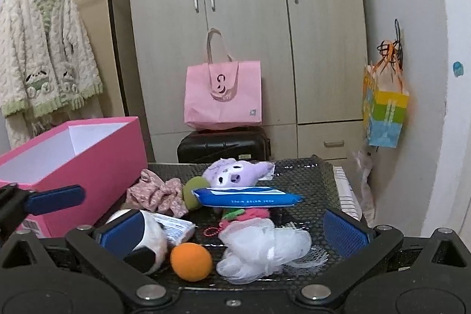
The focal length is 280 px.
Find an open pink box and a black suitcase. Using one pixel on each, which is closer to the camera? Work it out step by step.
Open pink box: at (79, 162), depth ≈ 34.8 cm
Black suitcase: at (224, 146), depth ≈ 106.2 cm
Depths: 34.8 < 106.2
Closer: open pink box
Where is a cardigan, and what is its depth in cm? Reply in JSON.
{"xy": [46, 54], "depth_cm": 97.9}
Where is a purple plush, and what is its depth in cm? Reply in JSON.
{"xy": [233, 174], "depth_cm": 41.1}
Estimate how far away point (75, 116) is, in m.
1.277
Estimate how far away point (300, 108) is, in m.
1.207
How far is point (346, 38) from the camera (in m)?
1.075
